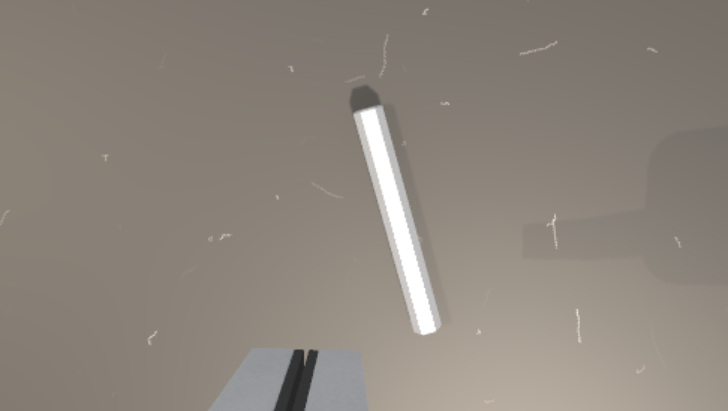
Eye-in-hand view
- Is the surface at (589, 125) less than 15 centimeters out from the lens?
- No
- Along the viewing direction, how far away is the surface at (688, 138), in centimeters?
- 22.7 centimeters
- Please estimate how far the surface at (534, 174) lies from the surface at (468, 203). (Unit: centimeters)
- 2.4 centimeters
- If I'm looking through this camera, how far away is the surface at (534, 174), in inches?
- 9.0 inches
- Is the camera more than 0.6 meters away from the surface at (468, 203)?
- No
